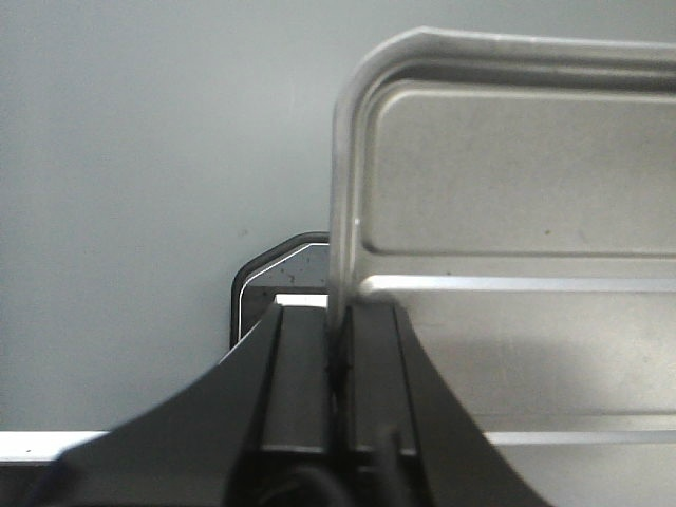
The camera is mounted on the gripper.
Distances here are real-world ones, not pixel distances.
Question: Estimate the distance that separates pixel (537, 432) and pixel (127, 412). Use a full sentence.
Answer: The vector from pixel (537, 432) to pixel (127, 412) has a length of 1048 millimetres.

Question: Is pixel (493, 211) nearer the camera than pixel (127, 412) is?
Answer: Yes.

Question: So how far away from us is pixel (137, 356) in this picture? Tell me briefly.
Answer: The camera sees pixel (137, 356) at a depth of 1045 millimetres.

Question: What's the camera's distance to pixel (222, 271)? Tell me briefly.
Answer: Measured from the camera, pixel (222, 271) is 1026 millimetres away.

Question: what is distance of pixel (537, 432) to the camera
Use a full sentence.
Answer: The distance from the camera to pixel (537, 432) comes out to 153 millimetres.

Question: Report the depth value at pixel (64, 213). Tell me briefly.
Answer: The camera sees pixel (64, 213) at a depth of 952 millimetres.

